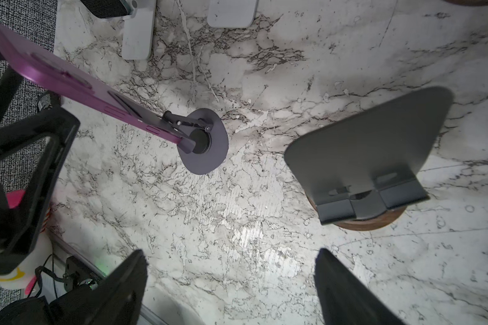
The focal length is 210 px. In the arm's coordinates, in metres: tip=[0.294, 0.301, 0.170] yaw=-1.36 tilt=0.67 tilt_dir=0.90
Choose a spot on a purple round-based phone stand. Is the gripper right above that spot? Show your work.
Purple round-based phone stand: at (208, 149)
Spot straight below the gripper: (293, 199)
Offset right in the image ≈ -0.114 m
Offset up in the image ≈ 0.053 m
Image right, in the arm's axes = (cos(yaw), sin(yaw)) = (cos(-1.36), sin(-1.36)) = (0.209, -0.978)
Image up, in the arm's axes = (-sin(yaw), cos(yaw)) = (0.978, 0.209)
Move = offset right × image right + offset up × image up = -0.114 × (0.209, -0.978) + 0.053 × (0.978, 0.209) = (0.028, 0.123) m
New position = tip + move = (0.294, 0.301) + (0.028, 0.123) = (0.322, 0.424) m
Distance to move = √(0.028² + 0.123²) = 0.126 m
Lined up (within 0.02 m)? 0.126 ≥ 0.02, so no
